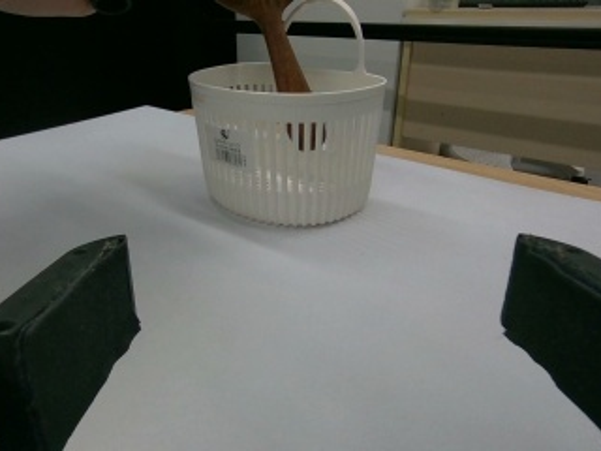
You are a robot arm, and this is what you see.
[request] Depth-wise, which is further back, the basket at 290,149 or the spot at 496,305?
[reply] The basket at 290,149
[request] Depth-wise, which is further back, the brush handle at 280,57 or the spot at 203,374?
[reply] The brush handle at 280,57
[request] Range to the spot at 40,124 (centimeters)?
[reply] 90.9cm
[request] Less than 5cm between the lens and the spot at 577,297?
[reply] Nope
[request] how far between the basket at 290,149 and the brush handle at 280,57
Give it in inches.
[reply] 3.5in
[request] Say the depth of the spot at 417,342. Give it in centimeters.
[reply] 21.2cm
